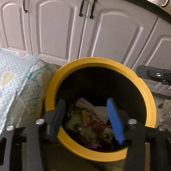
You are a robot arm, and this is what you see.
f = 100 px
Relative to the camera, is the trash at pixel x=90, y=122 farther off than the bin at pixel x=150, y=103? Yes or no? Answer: yes
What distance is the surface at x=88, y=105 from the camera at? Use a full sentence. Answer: From the viewpoint of this photo, the surface at x=88, y=105 is 38.5 centimeters away.
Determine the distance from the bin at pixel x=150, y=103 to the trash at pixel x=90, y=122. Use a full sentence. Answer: The straight-line distance between the bin at pixel x=150, y=103 and the trash at pixel x=90, y=122 is 21.2 centimeters.
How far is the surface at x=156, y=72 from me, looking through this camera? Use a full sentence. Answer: The z-distance from the camera to the surface at x=156, y=72 is 12.0 centimeters.
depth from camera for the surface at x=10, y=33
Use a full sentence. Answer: The surface at x=10, y=33 has a depth from the camera of 64.5 centimeters.
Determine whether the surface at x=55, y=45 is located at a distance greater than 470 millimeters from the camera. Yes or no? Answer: yes
